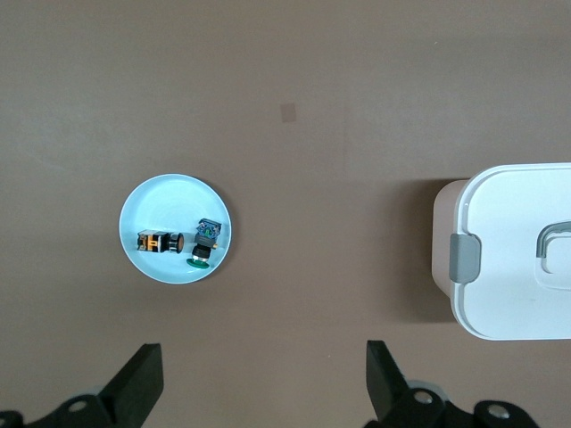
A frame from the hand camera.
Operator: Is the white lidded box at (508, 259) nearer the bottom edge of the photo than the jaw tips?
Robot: no
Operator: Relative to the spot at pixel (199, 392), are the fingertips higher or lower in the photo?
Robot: higher
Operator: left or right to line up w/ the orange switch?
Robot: left
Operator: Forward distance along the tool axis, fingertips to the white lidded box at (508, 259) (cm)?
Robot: 27.8
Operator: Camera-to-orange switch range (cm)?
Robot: 55.1
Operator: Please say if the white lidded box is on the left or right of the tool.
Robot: right
